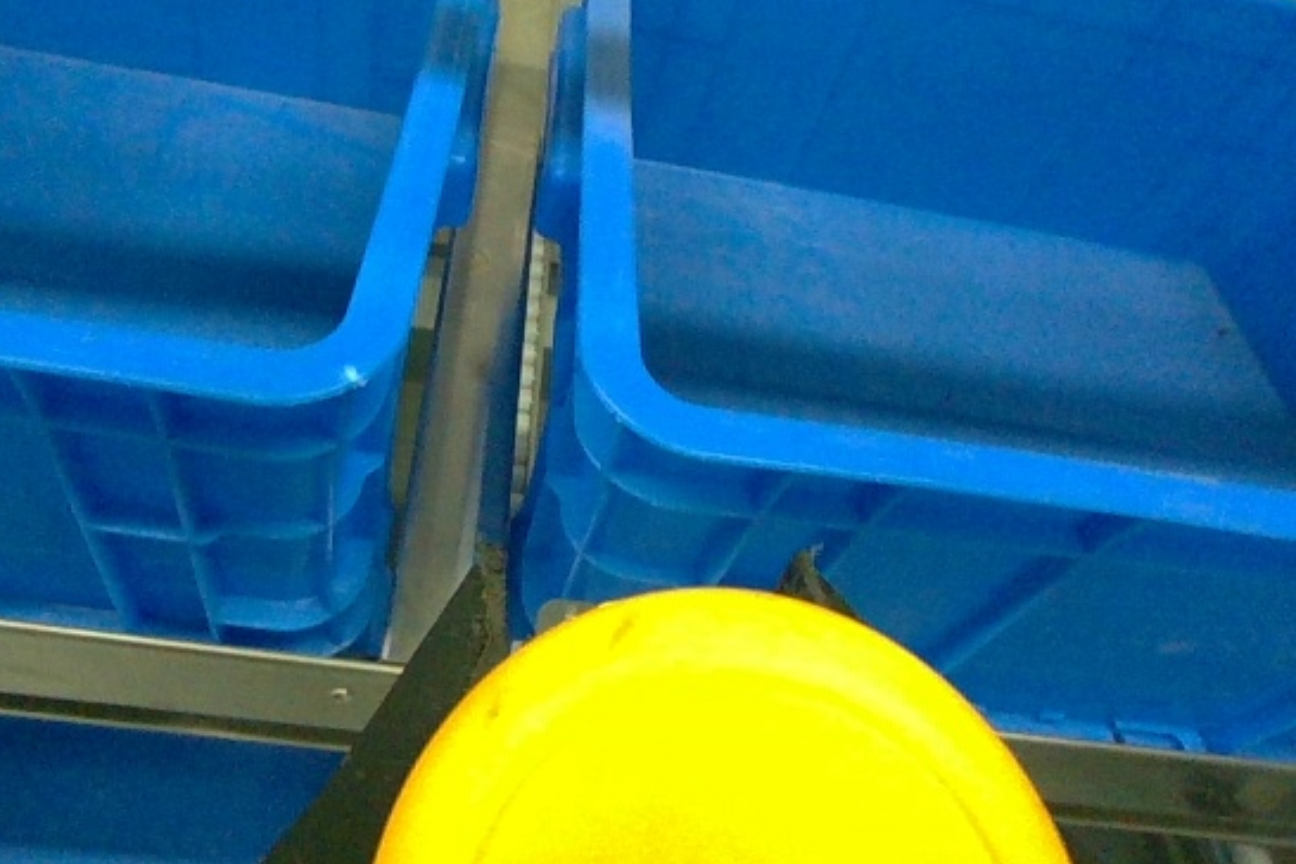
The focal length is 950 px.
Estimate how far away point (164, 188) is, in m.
0.455
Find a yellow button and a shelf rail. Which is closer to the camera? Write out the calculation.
Yellow button: at (722, 777), depth ≈ 6.1 cm
Shelf rail: at (86, 665), depth ≈ 30.8 cm
Compare the depths: 6.1 < 30.8
Answer: yellow button
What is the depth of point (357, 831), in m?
0.067
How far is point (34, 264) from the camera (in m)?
0.420
